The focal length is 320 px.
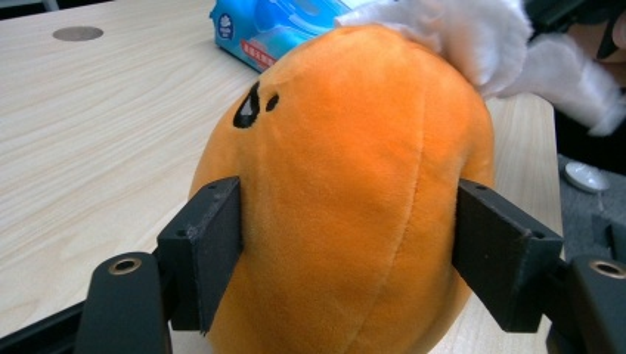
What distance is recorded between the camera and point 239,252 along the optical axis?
8.7cm

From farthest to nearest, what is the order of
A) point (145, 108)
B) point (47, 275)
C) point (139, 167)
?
1. point (145, 108)
2. point (139, 167)
3. point (47, 275)

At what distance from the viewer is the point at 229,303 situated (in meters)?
0.09

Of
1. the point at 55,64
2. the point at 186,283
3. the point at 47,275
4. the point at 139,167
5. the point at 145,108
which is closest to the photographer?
the point at 186,283

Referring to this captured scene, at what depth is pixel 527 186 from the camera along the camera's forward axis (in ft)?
0.85

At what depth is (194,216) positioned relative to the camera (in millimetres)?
70

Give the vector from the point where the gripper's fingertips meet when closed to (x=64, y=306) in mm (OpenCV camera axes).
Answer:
(-127, 53, 36)

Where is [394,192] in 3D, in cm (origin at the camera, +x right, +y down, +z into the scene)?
(1.9, 0.3, 7.4)

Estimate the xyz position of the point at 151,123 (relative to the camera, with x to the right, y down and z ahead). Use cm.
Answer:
(-13.2, -4.4, 26.1)

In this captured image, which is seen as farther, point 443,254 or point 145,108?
point 145,108

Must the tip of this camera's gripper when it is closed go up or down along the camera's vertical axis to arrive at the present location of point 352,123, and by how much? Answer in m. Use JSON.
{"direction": "up", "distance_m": 0.020}

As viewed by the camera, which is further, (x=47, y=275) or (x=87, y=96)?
(x=87, y=96)

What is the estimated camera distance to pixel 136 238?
7.11 inches

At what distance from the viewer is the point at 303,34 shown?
29.4 cm

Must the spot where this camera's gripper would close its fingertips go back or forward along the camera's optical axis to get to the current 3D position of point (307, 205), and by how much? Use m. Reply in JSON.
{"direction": "back", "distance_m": 0.038}

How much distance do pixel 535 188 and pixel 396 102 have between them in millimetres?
245

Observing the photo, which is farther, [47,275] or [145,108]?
[145,108]

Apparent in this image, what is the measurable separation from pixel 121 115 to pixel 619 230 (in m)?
1.56

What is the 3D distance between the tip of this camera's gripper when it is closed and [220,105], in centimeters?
21.4

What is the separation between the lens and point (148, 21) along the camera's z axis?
424 millimetres

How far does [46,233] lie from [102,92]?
159 mm

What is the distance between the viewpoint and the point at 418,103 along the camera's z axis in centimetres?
7.7

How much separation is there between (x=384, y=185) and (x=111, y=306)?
57 millimetres

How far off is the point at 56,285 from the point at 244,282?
0.430 ft

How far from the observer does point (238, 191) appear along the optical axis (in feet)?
0.28

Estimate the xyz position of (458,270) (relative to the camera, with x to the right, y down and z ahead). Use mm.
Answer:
(39, 25, 86)

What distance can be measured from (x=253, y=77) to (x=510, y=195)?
0.865 ft
